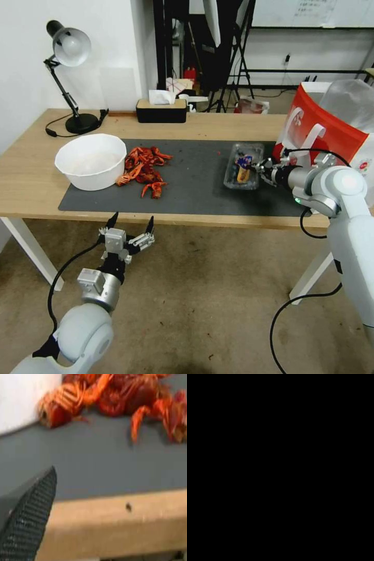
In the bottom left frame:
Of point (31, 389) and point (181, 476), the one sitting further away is point (31, 389).
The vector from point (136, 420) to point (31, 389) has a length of 11.0 centimeters.
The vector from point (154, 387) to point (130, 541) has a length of 14.8 centimeters.
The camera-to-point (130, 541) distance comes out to 15.8 centimeters.
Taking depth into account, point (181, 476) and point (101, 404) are 13.8 centimeters apart.
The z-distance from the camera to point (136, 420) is 23.5 centimeters.
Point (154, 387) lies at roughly 25.8 centimeters from the camera.
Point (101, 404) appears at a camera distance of 29.1 centimeters.
